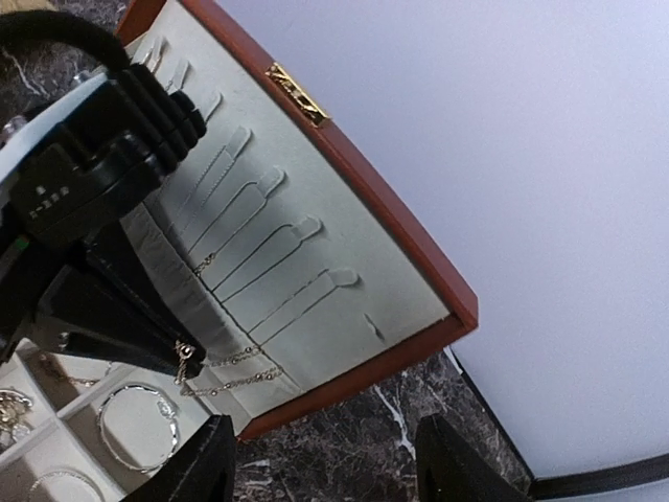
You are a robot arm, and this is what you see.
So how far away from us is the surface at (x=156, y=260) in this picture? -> 8.0 in
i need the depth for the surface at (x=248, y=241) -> 6.9 in
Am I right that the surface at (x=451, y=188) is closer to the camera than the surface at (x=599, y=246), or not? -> nope
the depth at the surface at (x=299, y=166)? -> 5.7 in
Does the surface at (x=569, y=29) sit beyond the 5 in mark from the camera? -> yep
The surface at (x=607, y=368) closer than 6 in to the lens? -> nope
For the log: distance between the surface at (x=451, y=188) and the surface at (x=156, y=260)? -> 13.1 in
